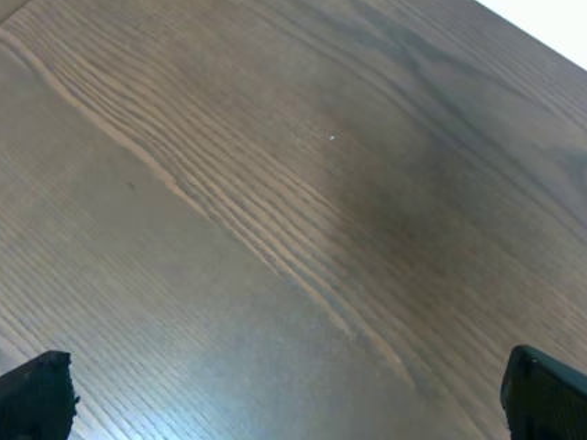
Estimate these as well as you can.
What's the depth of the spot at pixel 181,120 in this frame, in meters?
0.415 m

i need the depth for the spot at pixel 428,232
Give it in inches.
15.8 in

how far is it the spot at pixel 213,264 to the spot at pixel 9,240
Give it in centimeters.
17.5 cm

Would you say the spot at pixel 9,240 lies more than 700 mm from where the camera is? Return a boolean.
False

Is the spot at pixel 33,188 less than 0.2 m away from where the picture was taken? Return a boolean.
False

